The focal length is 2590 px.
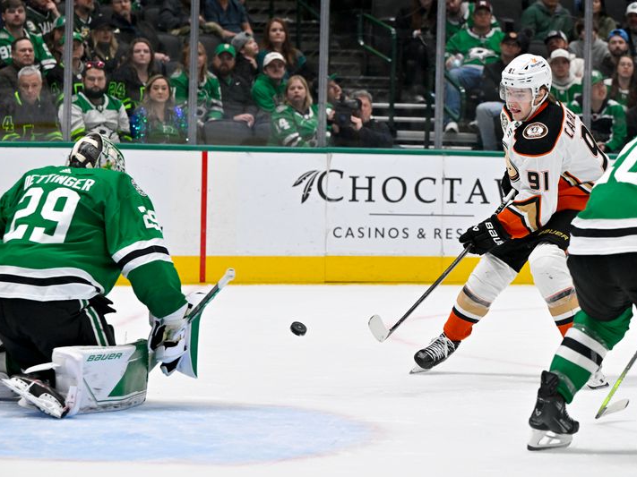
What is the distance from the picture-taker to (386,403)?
878cm

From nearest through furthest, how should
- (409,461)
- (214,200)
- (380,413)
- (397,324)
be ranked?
(409,461)
(380,413)
(397,324)
(214,200)

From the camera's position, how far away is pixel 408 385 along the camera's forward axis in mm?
9664

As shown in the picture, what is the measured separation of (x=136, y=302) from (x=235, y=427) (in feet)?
22.7

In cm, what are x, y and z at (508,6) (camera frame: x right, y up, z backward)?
(130, 159, -1775)

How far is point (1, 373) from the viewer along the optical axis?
824 centimetres

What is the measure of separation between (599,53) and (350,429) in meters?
10.3

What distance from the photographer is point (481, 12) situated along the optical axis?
685 inches

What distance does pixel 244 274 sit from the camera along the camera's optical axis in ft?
54.5

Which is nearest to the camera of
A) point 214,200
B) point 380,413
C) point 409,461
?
point 409,461

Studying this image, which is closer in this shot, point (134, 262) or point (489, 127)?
point (134, 262)

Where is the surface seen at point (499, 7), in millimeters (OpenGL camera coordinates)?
(1236, 1579, -17702)

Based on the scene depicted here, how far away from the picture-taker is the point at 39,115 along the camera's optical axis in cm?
1630

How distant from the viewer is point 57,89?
1630 cm

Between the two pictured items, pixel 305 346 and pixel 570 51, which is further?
pixel 570 51

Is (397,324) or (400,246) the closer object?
(397,324)

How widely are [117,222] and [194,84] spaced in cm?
889

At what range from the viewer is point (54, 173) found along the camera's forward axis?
8.16 metres

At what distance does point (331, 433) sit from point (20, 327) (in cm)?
106

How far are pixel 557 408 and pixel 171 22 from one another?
10.1 meters

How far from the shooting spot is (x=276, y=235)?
16735 mm

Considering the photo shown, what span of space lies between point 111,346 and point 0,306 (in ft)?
1.20

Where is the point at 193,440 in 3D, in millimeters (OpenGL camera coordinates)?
(-346, -559, -7157)
